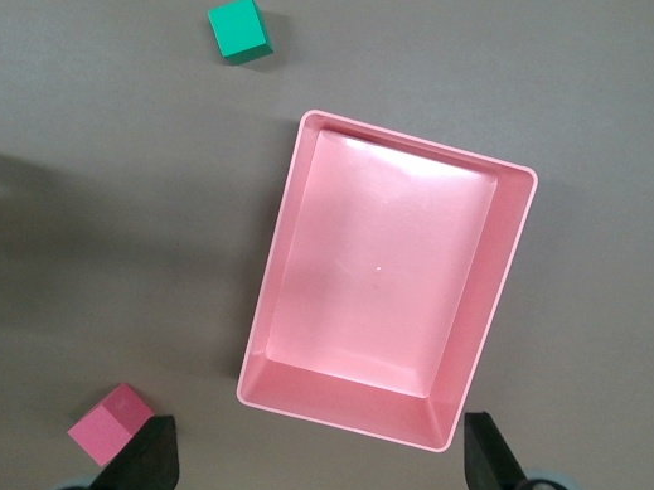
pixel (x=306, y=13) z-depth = 54.6 centimeters.
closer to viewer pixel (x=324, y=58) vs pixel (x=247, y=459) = Pixel (x=324, y=58).
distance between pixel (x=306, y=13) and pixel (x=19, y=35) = 33.1 centimeters.
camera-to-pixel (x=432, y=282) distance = 59.3 centimeters.
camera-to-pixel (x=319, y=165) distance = 57.7 centimeters.
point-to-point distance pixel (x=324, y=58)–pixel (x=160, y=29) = 18.9 centimeters.
